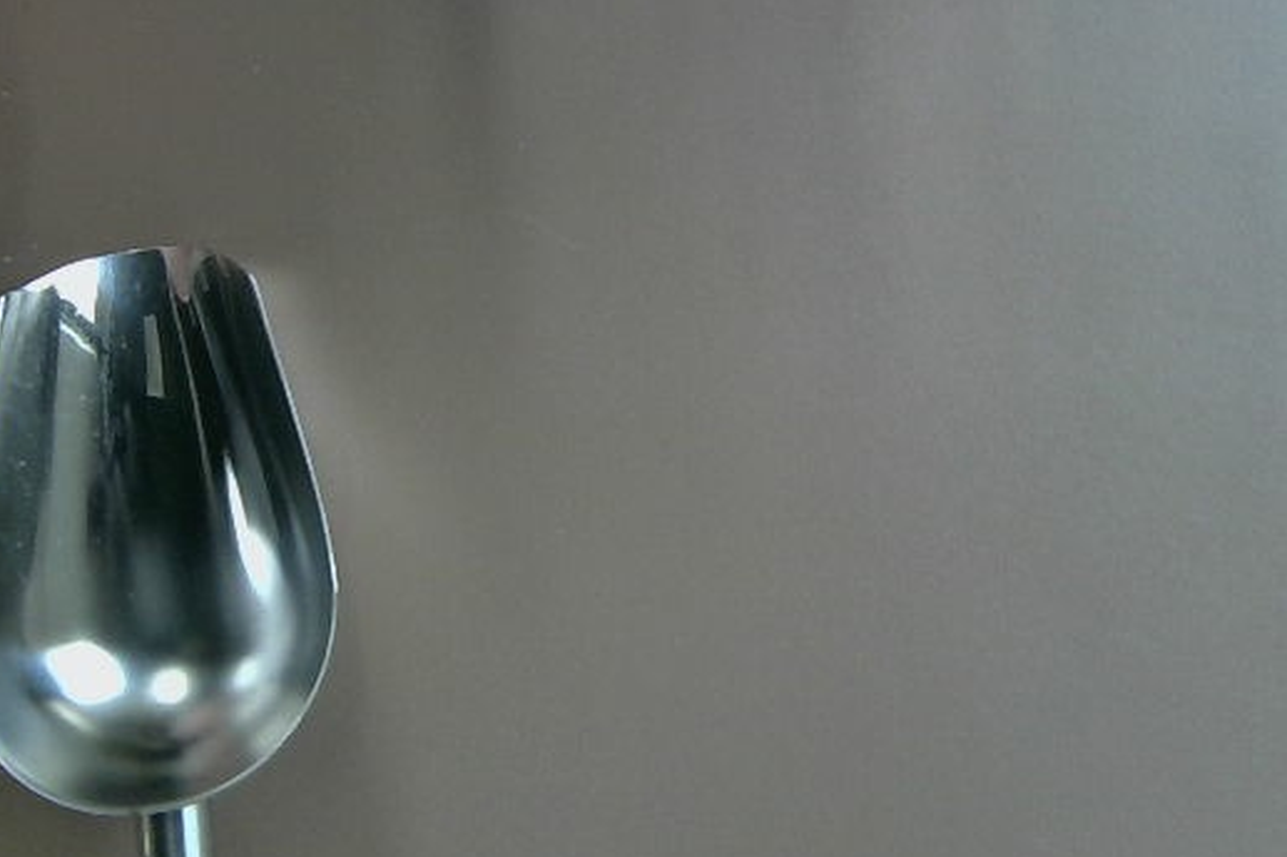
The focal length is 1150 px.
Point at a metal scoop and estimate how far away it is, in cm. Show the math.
Pixel: (138, 534)
Edges: (124, 812), (180, 252)
Apparent size = √((180 − 124)² + (812 − 252)²) = 563 px
Actual size ≈ 14.5 cm
Distance = focal length × actual size ÷ apparent size = 1150 × 14.5 ÷ 563 = 29.6 cm
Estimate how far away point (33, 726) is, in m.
0.291
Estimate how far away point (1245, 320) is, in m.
0.346
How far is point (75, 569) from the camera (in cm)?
30.2
